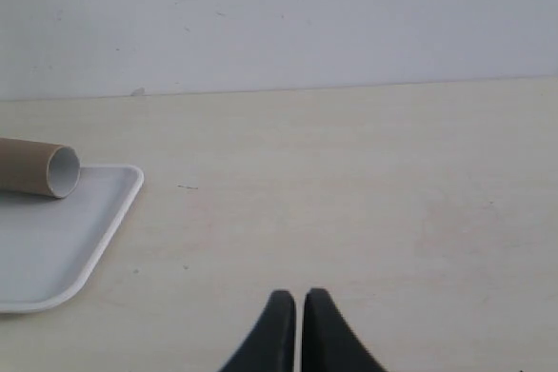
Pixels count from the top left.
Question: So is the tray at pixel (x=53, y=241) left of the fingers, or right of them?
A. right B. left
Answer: B.

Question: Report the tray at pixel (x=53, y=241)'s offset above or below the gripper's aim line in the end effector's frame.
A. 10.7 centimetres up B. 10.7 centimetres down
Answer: B.

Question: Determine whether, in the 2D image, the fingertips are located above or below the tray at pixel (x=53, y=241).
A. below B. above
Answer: A.

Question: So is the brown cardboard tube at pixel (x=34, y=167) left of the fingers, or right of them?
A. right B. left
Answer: B.

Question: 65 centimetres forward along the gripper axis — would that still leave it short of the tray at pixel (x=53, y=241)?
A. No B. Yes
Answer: A.

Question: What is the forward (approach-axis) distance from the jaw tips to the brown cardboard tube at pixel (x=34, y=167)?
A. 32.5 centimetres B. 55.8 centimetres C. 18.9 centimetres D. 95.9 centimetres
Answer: A.

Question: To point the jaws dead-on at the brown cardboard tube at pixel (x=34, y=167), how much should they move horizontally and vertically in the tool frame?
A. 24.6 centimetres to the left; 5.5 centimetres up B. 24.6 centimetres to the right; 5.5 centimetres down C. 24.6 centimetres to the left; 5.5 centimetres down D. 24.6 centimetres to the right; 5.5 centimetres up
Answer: C.

